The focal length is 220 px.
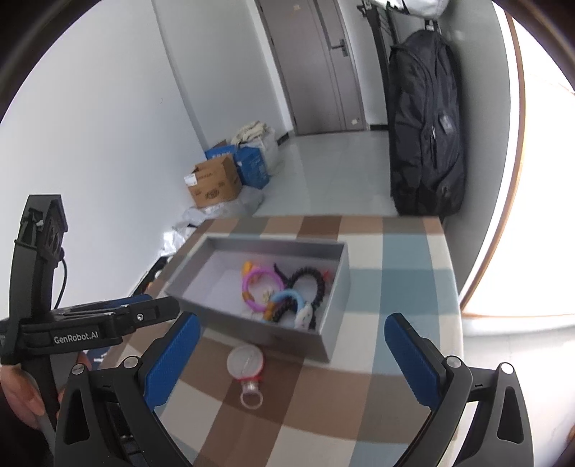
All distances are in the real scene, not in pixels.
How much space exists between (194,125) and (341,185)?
3.371 ft

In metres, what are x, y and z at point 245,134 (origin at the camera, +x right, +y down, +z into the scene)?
(-0.320, -0.778, 1.332)

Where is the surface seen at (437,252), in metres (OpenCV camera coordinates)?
(0.182, 0.003, 0.237)

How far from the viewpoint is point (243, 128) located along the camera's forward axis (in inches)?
54.47

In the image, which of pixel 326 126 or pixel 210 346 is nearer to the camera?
pixel 210 346

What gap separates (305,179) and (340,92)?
4.343ft

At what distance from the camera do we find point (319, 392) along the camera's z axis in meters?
0.163

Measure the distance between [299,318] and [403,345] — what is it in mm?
119

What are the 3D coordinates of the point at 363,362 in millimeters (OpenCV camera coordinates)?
(63, 100, 173)

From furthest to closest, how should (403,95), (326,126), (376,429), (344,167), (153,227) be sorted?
(326,126)
(344,167)
(153,227)
(403,95)
(376,429)

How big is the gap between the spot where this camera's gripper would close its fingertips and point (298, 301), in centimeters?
8.0

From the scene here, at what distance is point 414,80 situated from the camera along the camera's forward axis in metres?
0.252

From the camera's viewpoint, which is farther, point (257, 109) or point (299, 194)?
point (257, 109)

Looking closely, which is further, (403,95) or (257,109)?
(257,109)

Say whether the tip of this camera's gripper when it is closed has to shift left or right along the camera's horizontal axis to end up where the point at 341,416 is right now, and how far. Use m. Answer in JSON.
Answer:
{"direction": "right", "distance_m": 0.039}

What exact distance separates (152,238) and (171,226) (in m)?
0.143

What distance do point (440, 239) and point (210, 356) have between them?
0.320m

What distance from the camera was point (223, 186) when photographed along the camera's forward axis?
112.5cm

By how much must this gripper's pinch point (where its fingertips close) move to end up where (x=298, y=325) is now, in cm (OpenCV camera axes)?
(0.3, 3.1, 6.0)

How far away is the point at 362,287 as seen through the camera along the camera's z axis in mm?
236

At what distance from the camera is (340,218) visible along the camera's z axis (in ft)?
1.123

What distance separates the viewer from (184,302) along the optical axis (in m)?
0.205

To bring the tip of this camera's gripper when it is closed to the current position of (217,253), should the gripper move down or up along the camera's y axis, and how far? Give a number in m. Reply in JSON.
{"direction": "up", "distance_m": 0.031}

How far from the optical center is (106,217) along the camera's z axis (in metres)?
0.745

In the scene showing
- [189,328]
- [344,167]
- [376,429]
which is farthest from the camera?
[344,167]

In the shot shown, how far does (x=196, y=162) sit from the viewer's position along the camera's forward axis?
1.228m

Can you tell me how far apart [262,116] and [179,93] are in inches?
41.05
